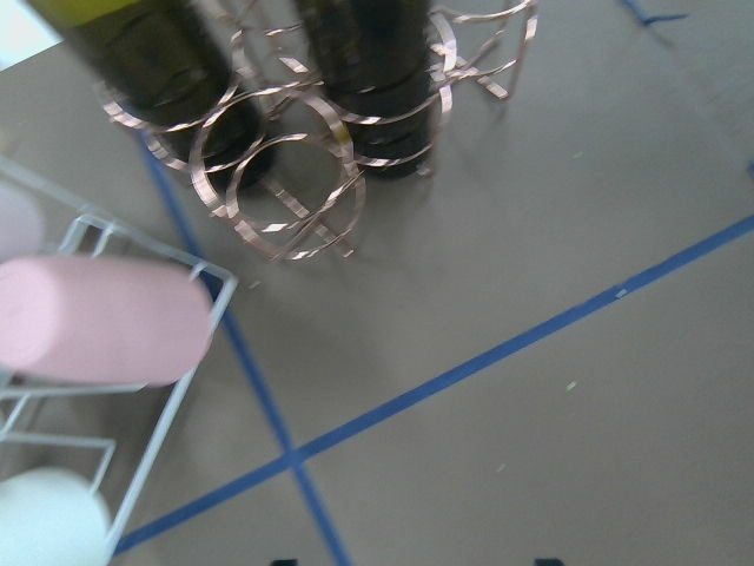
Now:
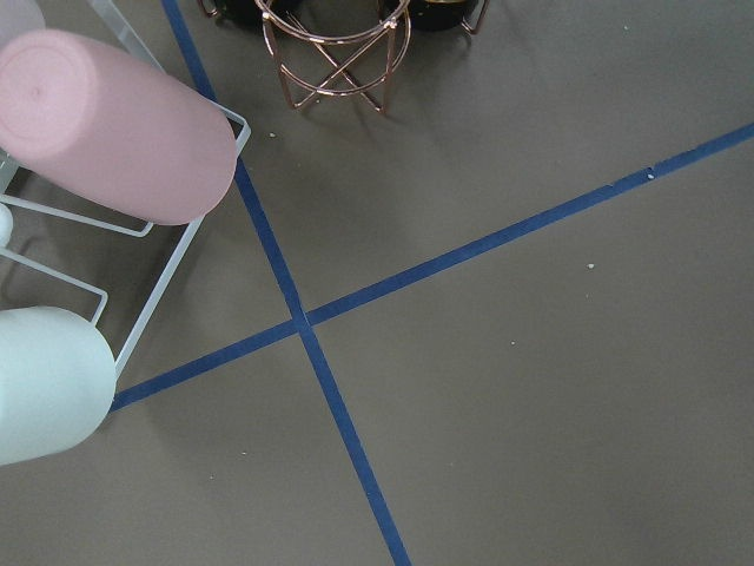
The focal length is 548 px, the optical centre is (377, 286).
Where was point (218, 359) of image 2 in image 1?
[214, 499]
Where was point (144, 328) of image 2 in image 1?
[147, 472]
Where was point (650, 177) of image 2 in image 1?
[621, 294]
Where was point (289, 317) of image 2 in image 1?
[281, 454]
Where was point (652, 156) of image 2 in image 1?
[619, 273]
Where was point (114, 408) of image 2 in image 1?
[123, 549]
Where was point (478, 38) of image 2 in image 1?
[436, 180]
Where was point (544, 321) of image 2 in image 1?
[526, 445]
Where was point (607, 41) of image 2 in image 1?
[564, 168]
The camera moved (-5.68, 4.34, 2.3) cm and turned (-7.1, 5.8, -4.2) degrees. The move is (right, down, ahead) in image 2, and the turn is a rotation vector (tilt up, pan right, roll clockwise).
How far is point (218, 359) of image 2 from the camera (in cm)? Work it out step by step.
Match in image 1: (214, 499)
Lens distortion: small
Corrected for the turn = (214, 499) rotated by (7.1, -5.8, 4.2) degrees = (146, 416)
Disparity in x = 146 - 218 = -72 px
Pixels from centre = 146 - 377 = -231 px
Depth = (focal length * move right - pixels from centre * move ahead) / disparity = (548 * (-5.68) - (-231) * 2.3) / (-72) = (-3112.64 - (-531.3)) / (-72) = -2581.34 / (-72) = 35.9 cm
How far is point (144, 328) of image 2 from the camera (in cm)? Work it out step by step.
Match in image 1: (147, 472)
Lens distortion: small
Corrected for the turn = (147, 472) rotated by (7.1, -5.8, 4.2) degrees = (76, 387)
Disparity in x = 76 - 144 = -68 px
Pixels from centre = 76 - 377 = -301 px
Depth = (focal length * move right - pixels from centre * move ahead) / disparity = (548 * (-5.68) - (-301) * 2.3) / (-68) = (-3112.64 - (-692.3)) / (-68) = -2420.34 / (-68) = 35.6 cm
